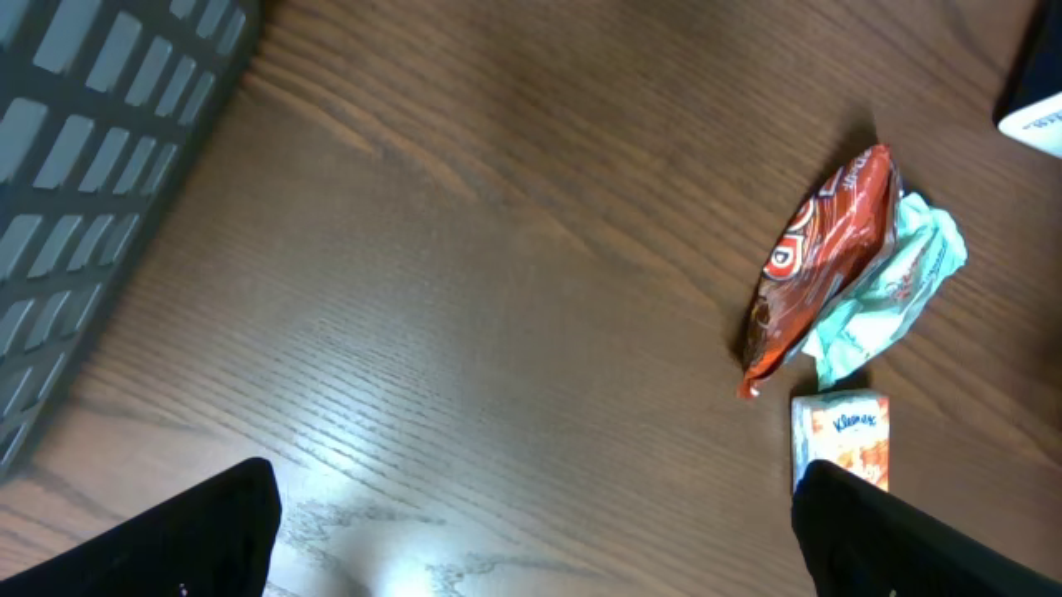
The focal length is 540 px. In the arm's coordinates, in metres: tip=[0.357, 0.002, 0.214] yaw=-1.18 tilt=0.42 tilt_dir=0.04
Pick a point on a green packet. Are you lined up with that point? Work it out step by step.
Green packet: pixel (868, 317)
Going straight down, the gripper lands at: (475, 332)
Error right in the image ~ 0.218 m
Error up in the image ~ 0.012 m
Image right, in the arm's axes = (cos(yaw), sin(yaw)) = (cos(-1.18), sin(-1.18)) = (0.381, -0.925)
Image up, in the arm's axes = (-sin(yaw), cos(yaw)) = (0.925, 0.381)
Move = error right * image right + error up * image up = 0.218 * (0.381, -0.925) + 0.012 * (0.925, 0.381) = (0.094, -0.197) m
New position = tip + move = (0.357, 0.002) + (0.094, -0.197) = (0.451, -0.195) m
Distance to move = sqrt(0.094**2 + (-0.197)**2) = 0.218 m
Lined up (within 0.02 m)? 0.218 >= 0.02, so no
